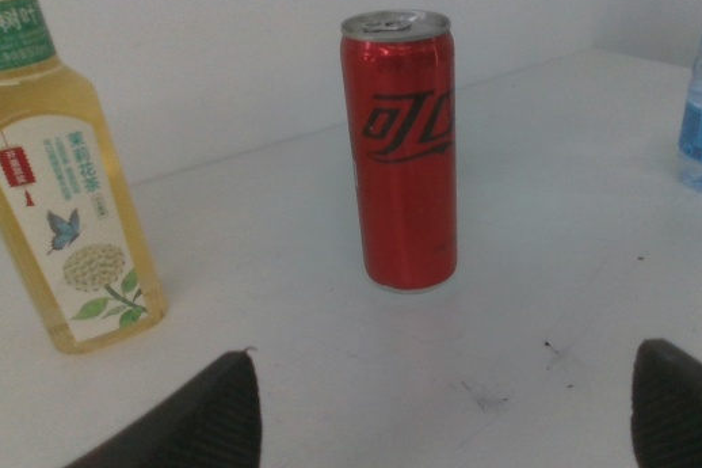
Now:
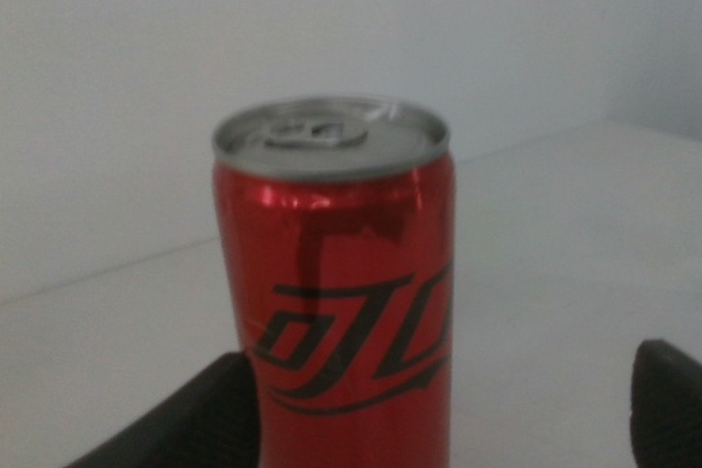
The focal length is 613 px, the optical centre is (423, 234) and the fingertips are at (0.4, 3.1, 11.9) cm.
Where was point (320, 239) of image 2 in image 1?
[392, 70]
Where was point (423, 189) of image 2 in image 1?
[438, 52]
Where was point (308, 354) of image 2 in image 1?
[388, 130]
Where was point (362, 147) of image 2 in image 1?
[409, 30]
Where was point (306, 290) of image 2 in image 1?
[387, 96]
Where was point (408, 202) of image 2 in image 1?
[430, 54]
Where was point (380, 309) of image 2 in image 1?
[420, 106]
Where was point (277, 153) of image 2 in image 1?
[370, 33]
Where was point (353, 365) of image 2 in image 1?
[408, 135]
